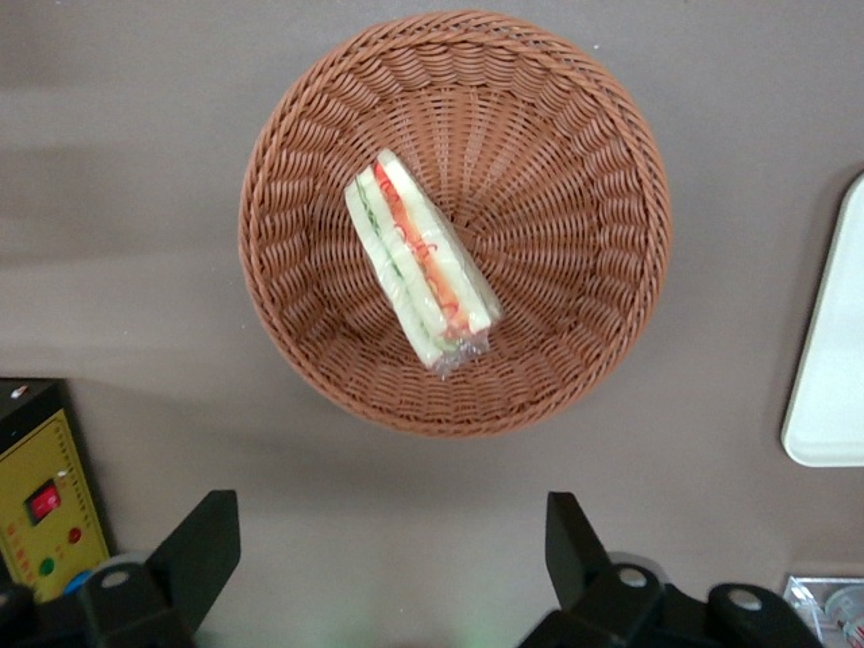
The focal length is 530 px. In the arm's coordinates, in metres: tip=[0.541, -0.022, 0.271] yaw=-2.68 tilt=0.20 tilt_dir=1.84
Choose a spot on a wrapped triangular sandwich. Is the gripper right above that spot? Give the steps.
Wrapped triangular sandwich: pixel (420, 263)
Spot straight below the gripper: (423, 327)
Error right in the image ≈ -0.002 m
Error up in the image ≈ 0.031 m
Image right, in the arm's axes = (cos(yaw), sin(yaw)) = (cos(-2.68), sin(-2.68)) = (-0.895, -0.445)
Image up, in the arm's axes = (-sin(yaw), cos(yaw)) = (0.445, -0.895)
Move = error right × image right + error up × image up = -0.002 × (-0.895, -0.445) + 0.031 × (0.445, -0.895) = (0.016, -0.027) m
Target = tip + move = (0.541, -0.022) + (0.016, -0.027) = (0.557, -0.049) m
Distance to move = √(0.016² + (-0.027)²) = 0.031 m
Lined up (within 0.02 m)? 0.031 ≥ 0.02, so no
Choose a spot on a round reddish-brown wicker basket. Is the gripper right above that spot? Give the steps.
Round reddish-brown wicker basket: pixel (593, 203)
Spot straight below the gripper: (423, 327)
Error right in the image ≈ 0.119 m
Error up in the image ≈ 0.057 m
Image right, in the arm's axes = (cos(yaw), sin(yaw)) = (cos(-2.68), sin(-2.68)) = (-0.895, -0.445)
Image up, in the arm's axes = (-sin(yaw), cos(yaw)) = (0.445, -0.895)
Move = error right × image right + error up × image up = 0.119 × (-0.895, -0.445) + 0.057 × (0.445, -0.895) = (-0.081, -0.104) m
Target = tip + move = (0.541, -0.022) + (-0.081, -0.104) = (0.460, -0.126) m
Distance to move = √((-0.081)² + (-0.104)²) = 0.132 m
Lined up (within 0.02 m)? 0.132 ≥ 0.02, so no
